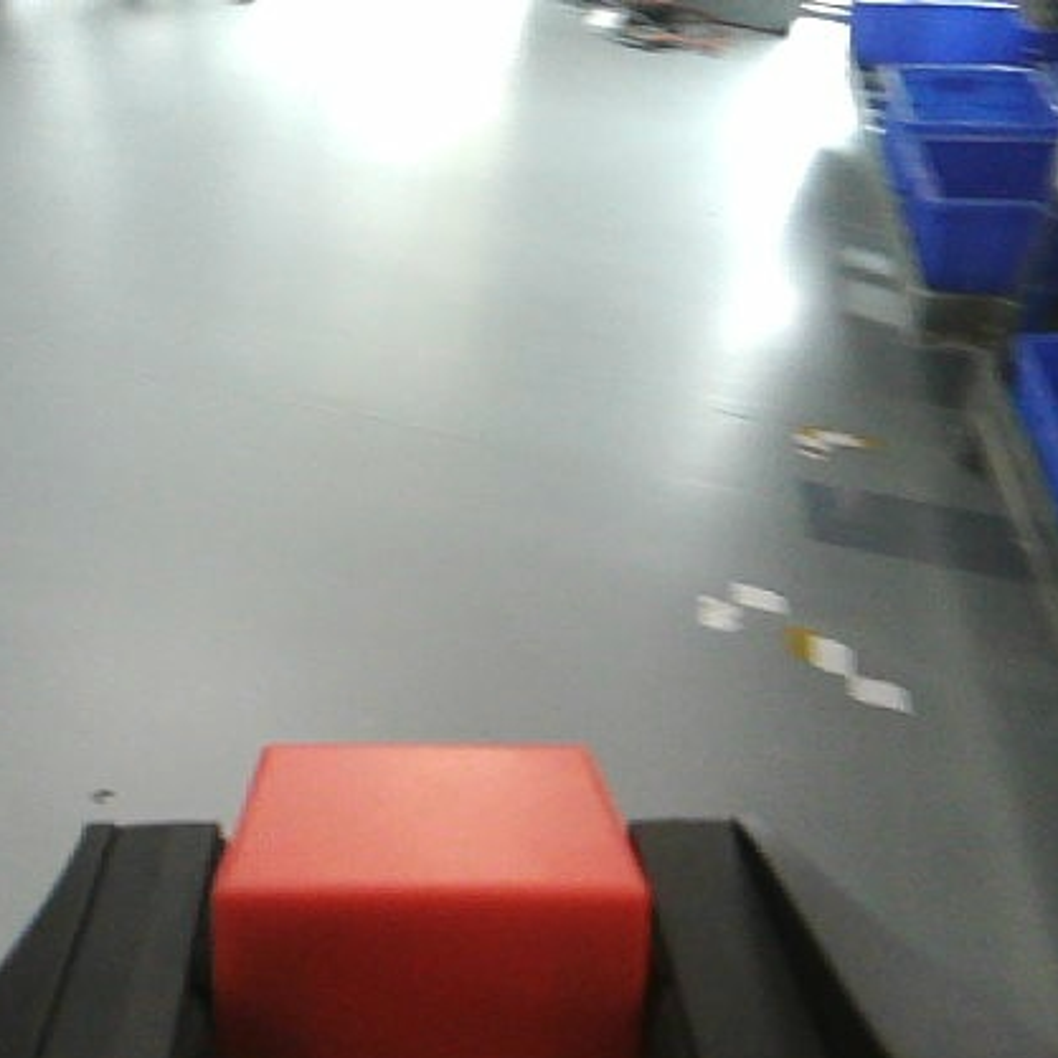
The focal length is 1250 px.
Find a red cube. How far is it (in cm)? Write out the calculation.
Pixel: (432, 912)
Endpoints: (216, 981), (645, 981)
Span in the image = 645 - 216 = 429 px
Real span ≈ 3.6 cm
Depth = focal length * real span / span in the image = 1250 * 3.6 / 429 = 10.5 cm
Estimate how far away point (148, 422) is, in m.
2.020
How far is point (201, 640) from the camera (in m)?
1.629
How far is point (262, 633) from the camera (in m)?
1.650
